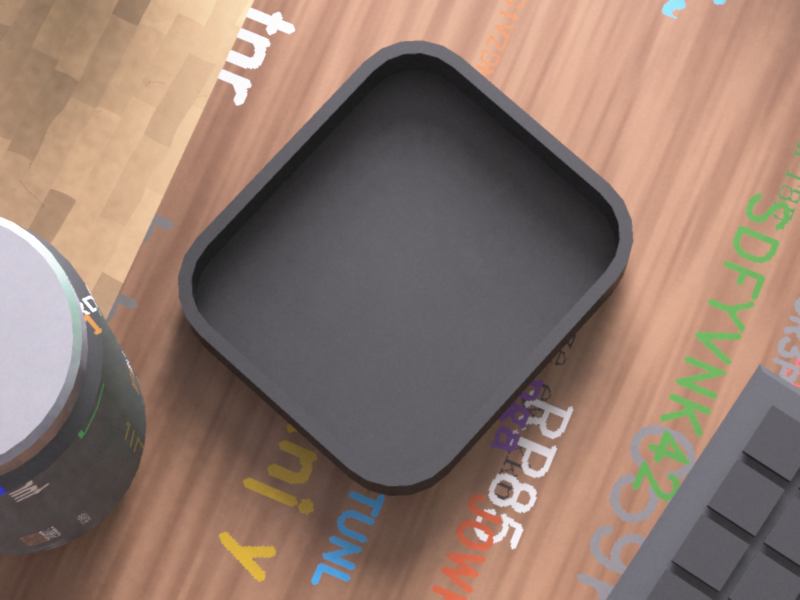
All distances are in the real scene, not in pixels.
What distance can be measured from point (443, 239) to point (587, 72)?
0.227 feet

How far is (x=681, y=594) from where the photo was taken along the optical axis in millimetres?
716

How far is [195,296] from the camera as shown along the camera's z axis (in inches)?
29.39

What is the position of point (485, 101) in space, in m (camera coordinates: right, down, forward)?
(0.026, -0.059, 0.753)

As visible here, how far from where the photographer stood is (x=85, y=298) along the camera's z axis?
25.24 inches

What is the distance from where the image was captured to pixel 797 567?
720 millimetres

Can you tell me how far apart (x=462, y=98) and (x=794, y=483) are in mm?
153

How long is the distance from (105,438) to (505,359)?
135 mm

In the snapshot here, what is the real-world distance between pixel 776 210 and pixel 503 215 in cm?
8.2

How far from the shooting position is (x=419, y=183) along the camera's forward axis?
758mm

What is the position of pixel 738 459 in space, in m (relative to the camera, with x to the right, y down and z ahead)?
(0.098, 0.046, 0.727)

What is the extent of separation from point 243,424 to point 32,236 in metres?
0.136

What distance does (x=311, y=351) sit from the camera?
747mm

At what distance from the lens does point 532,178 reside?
0.758m

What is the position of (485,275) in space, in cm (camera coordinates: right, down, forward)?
(2.5, -0.7, 75.1)

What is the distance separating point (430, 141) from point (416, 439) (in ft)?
0.299

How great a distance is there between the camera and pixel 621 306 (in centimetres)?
75.2

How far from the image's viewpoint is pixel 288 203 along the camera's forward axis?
75.7 centimetres
